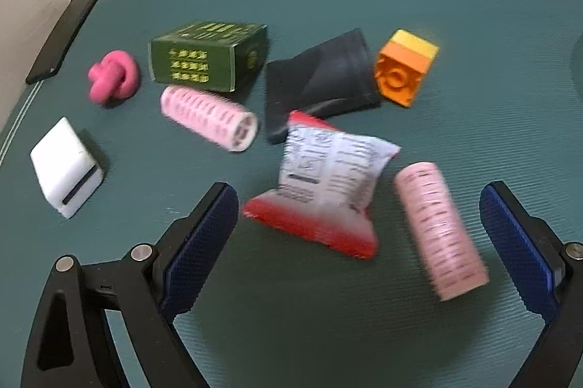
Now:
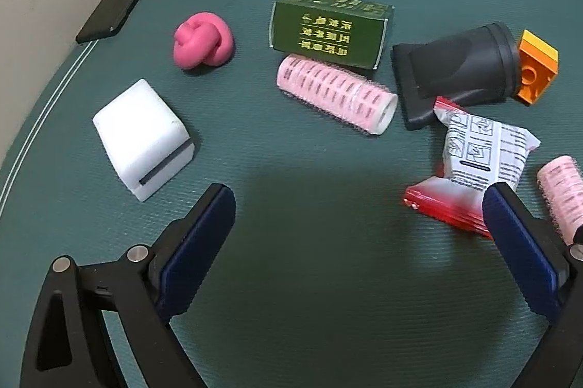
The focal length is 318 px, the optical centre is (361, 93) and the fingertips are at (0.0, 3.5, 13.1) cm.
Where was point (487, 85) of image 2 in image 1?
[342, 94]
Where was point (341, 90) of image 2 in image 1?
[204, 113]
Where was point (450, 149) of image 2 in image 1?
[282, 163]
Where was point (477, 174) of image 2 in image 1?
[304, 187]
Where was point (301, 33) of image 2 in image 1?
[171, 66]
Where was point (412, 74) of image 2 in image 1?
[275, 90]
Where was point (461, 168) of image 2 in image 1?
[288, 181]
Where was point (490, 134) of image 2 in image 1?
[328, 145]
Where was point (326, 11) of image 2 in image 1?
[186, 44]
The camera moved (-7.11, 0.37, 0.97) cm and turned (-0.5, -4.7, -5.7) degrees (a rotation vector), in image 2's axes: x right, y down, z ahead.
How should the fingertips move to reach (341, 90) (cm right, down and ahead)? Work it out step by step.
Same point in image 1: (204, 113)
Lens distortion: too large to triangulate
Estimated depth ≈ 17.6 cm
Right of the camera = (x - centre x) * depth / focal length = (341 - 361) * 17.6 / 318 = -1.1 cm
Down from the camera = (y - centre y) * depth / focal length = (90 - 93) * 17.6 / 318 = -0.2 cm
Offset = (right, down, depth) - fingertips = (-1.1, -0.2, 17.6) - (0.0, 3.5, 13.1) = (-1.1, -3.7, 4.5) cm
Is that point where the fingertips would close? no
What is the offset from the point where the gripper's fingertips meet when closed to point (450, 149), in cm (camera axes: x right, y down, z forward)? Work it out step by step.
Same point in image 1: (282, 163)
Lens distortion: small
Without the rotation = (282, 163) rotated by (0.5, 4.7, 5.7) degrees = (303, 152)
Shift in x = 303 - 450 = -147 px
Pixels from centre = 303 - 361 = -58 px
Depth = (focal length * move right - pixels from centre * move ahead) / shift = (318 * (-7.11) - (-58) * 0.97) / (-147) = (-2260.98 - (-56.26)) / (-147) = -2204.72 / (-147) = 15.0 cm
Right of the camera ≈ 4.4 cm
Down from the camera ≈ 2.7 cm
Offset = (right, down, depth) - fingertips = (4.4, 2.7, 15.0) - (0.0, 3.5, 13.1) = (4.4, -0.8, 1.9) cm
Is that point where the fingertips would close? no
